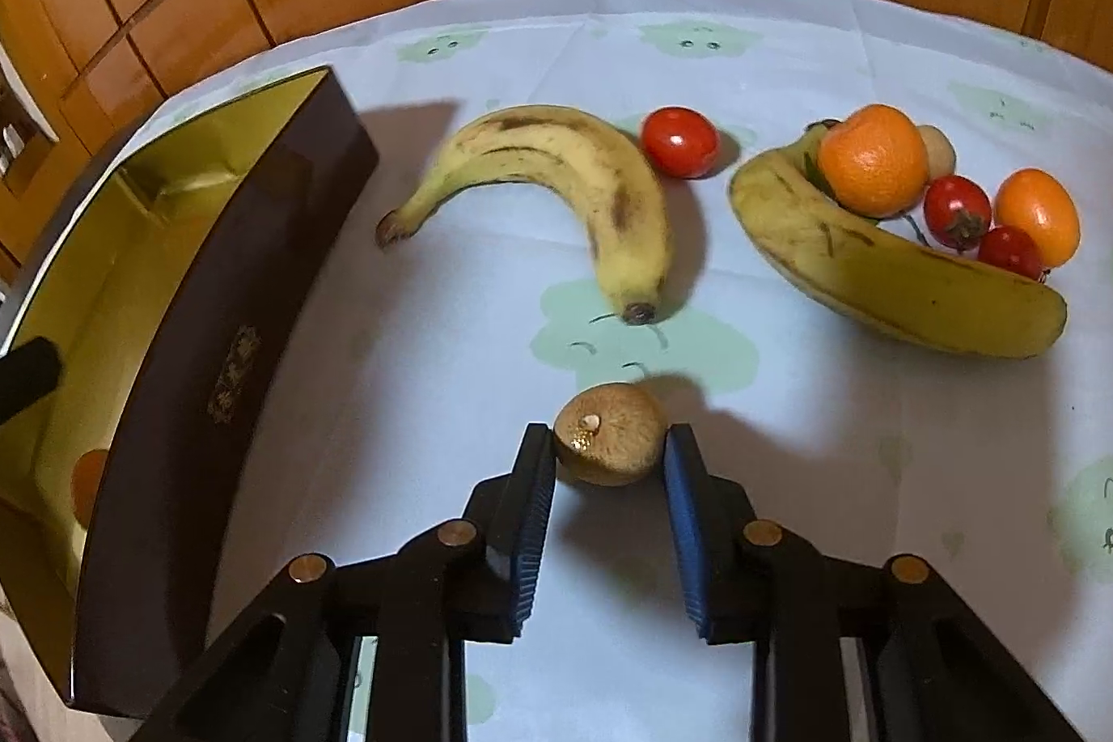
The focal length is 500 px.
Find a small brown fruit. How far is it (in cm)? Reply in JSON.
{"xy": [611, 443], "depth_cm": 11.3}
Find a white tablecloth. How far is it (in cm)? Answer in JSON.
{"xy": [983, 470], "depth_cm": 11.0}
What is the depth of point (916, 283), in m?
0.118
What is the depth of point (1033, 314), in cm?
10.8
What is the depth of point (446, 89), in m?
0.251
